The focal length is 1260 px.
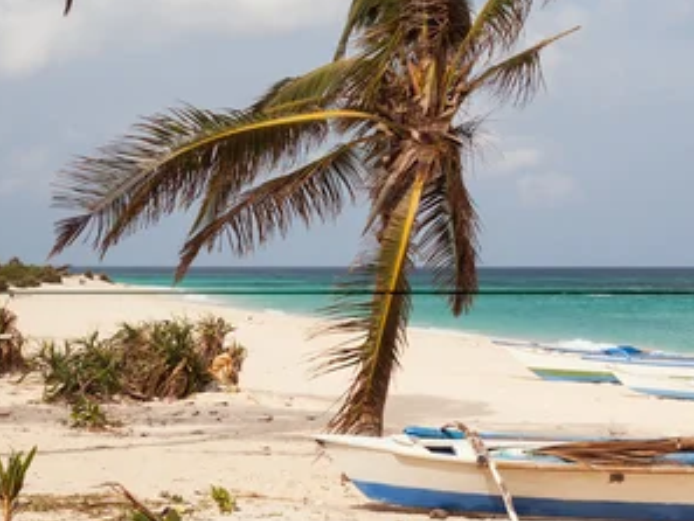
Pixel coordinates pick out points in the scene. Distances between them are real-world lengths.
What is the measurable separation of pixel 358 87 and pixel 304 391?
9.39 metres

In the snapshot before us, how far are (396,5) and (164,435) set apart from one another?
5353mm

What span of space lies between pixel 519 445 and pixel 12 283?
1972 inches

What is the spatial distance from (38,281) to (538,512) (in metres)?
54.0

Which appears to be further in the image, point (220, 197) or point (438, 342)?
point (438, 342)

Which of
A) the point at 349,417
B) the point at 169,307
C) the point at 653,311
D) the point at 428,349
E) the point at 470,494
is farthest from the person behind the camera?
the point at 653,311

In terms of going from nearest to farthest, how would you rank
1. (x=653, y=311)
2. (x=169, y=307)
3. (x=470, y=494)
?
(x=470, y=494)
(x=169, y=307)
(x=653, y=311)

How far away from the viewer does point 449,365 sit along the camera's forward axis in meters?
26.9

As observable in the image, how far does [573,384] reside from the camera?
23.4 metres

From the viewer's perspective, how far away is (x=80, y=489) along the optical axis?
10238 millimetres

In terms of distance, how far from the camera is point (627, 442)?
9733 millimetres

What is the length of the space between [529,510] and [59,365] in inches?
337

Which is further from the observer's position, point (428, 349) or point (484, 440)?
point (428, 349)

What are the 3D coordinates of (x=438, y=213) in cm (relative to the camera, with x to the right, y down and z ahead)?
(84, -43, 1166)

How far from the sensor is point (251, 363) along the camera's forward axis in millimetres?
24596

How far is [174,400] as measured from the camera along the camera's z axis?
17015mm

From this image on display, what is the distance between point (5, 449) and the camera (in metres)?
12.1

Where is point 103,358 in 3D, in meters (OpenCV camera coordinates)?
(-3.14, 1.27, 16.65)

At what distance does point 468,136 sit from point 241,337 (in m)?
20.6

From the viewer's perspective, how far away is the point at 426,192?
37.9ft

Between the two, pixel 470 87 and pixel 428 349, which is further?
pixel 428 349

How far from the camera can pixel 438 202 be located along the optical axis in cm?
1164

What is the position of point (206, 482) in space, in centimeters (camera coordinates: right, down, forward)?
(-120, 191, 1101)
